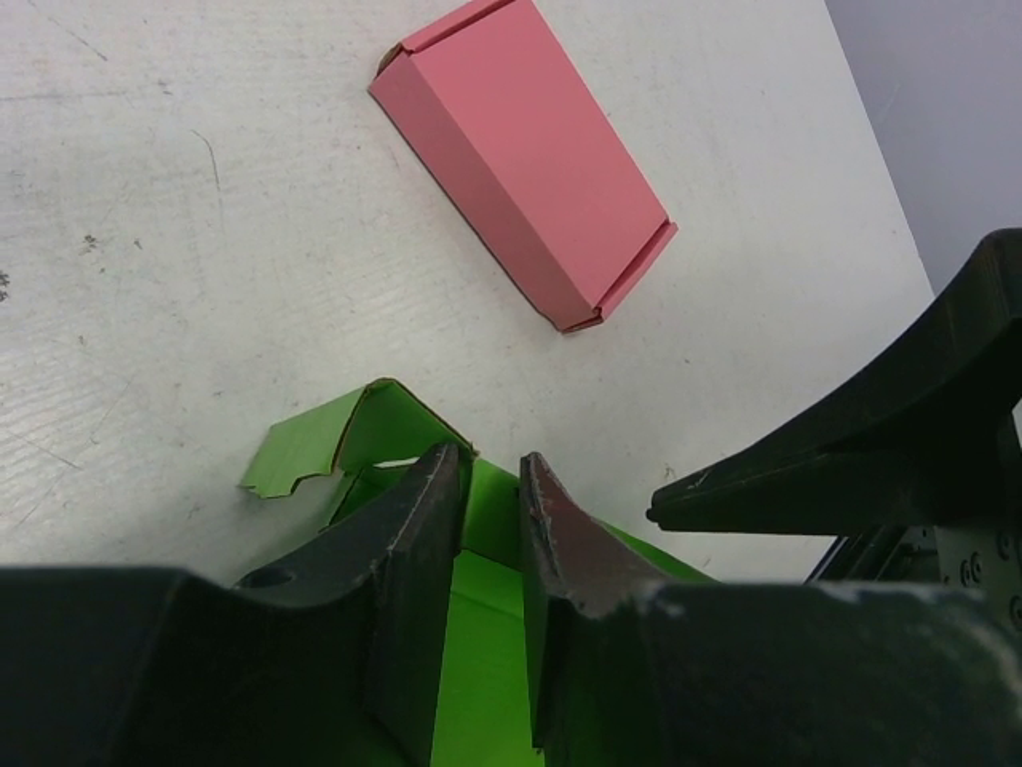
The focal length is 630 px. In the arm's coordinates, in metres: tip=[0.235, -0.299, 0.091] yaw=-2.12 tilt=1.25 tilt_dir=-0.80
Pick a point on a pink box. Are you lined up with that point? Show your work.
Pink box: pixel (484, 91)
Spot straight below the gripper: (482, 463)
Offset right in the image ≈ 0.026 m
Offset up in the image ≈ 0.152 m
Image right, in the arm's axes = (cos(yaw), sin(yaw)) = (cos(-2.12), sin(-2.12)) = (-0.522, -0.853)
Image up, in the arm's axes = (-sin(yaw), cos(yaw)) = (0.853, -0.522)
Move = offset right · image right + offset up · image up = 0.026 · (-0.522, -0.853) + 0.152 · (0.853, -0.522) = (0.116, -0.102) m
Target = tip + move = (0.235, -0.299) + (0.116, -0.102) = (0.351, -0.401) m
Distance to move = √(0.116² + (-0.102)²) = 0.154 m
Lined up (within 0.02 m)? 0.154 ≥ 0.02, so no
